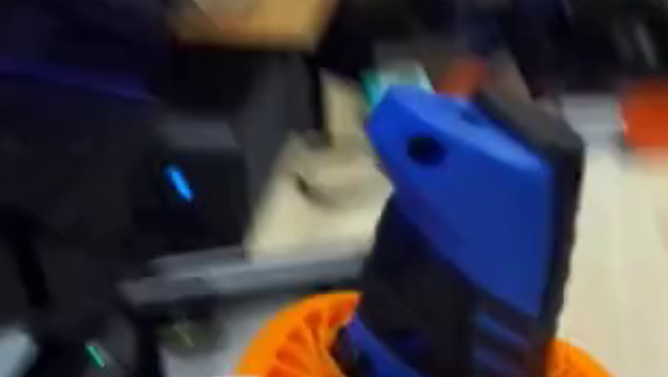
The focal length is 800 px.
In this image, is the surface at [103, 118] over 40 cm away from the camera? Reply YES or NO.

YES.

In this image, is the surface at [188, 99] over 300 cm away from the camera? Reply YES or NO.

NO.

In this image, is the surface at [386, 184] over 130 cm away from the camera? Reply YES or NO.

NO.

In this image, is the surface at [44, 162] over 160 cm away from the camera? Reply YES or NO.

NO.

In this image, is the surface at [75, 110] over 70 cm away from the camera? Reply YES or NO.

YES.

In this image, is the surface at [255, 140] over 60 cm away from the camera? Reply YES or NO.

YES.

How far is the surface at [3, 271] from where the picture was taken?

~200.8 cm.

